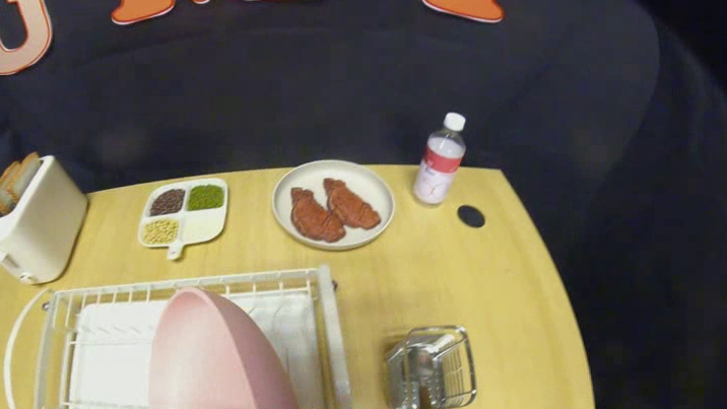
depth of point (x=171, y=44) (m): 0.423
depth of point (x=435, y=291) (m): 0.442
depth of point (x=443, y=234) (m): 0.527
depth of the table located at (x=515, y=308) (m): 0.442
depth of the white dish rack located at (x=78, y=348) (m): 0.276
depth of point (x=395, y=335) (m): 0.383
